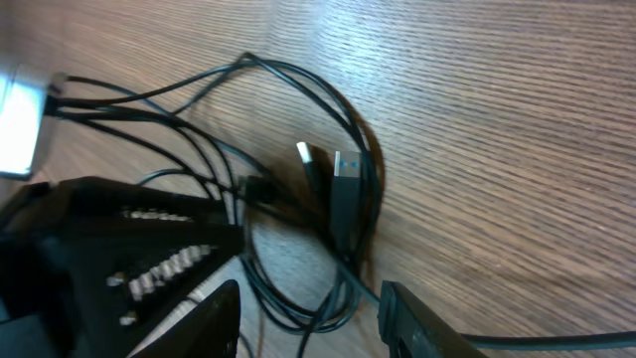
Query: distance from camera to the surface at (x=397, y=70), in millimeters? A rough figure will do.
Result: 152 mm
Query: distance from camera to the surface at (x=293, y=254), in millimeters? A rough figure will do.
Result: 200 mm
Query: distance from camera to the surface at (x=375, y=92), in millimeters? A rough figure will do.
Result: 159 mm
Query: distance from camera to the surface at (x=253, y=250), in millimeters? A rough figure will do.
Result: 221 mm
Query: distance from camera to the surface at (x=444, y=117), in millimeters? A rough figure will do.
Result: 141 mm
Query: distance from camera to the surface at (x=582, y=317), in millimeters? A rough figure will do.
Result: 118 mm
